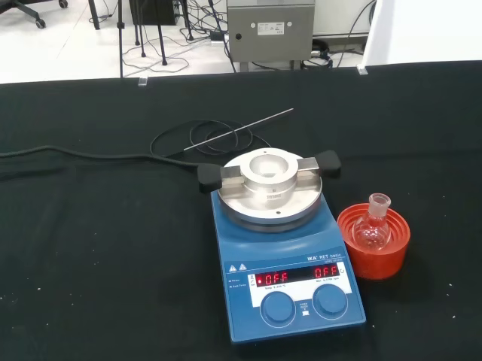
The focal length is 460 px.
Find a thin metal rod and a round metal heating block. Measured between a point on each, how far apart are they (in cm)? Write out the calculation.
Thin metal rod: pixel (288, 110), depth ≈ 92.8 cm
Round metal heating block: pixel (269, 192), depth ≈ 58.4 cm
Difference across the image ≈ 16.7 cm
Depth difference = 92.8 - 58.4 = 34.4 cm
Distance = sqrt(difference across the image^2 + depth difference^2) = sqrt(16.7^2 + 34.4^2) = 38.2 cm
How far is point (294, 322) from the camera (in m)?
0.524
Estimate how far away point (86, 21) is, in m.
3.168
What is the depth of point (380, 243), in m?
0.605
